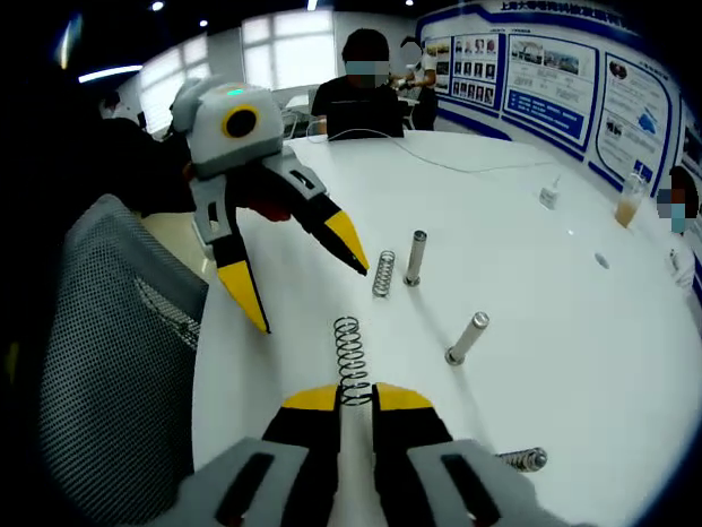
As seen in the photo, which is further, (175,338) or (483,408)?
(175,338)

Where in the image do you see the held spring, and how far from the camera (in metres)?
(351, 356), 0.178 metres

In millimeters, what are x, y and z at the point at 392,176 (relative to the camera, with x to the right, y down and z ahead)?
(77, -161, 417)

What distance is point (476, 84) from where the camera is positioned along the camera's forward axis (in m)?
2.128

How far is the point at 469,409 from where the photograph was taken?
5.41 inches

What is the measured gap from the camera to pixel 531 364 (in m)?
0.154

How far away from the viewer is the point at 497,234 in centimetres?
28.7

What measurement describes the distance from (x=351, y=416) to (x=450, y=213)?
0.295 m

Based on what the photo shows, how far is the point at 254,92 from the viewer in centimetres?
12.3

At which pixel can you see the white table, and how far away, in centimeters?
[525, 276], 22.9 centimeters

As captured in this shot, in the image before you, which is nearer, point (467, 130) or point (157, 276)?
point (157, 276)

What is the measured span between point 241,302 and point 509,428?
0.704 ft

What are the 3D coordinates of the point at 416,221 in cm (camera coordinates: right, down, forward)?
(8.8, -5.8, 31.0)

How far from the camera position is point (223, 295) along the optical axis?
229 millimetres

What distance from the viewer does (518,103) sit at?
164.1 cm

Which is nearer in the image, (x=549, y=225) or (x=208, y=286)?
(x=208, y=286)

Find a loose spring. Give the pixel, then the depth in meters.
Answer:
(383, 274), 0.233 meters

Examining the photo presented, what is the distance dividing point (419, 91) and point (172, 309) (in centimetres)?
251.9

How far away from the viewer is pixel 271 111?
0.464 ft

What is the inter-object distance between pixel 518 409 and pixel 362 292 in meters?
0.180
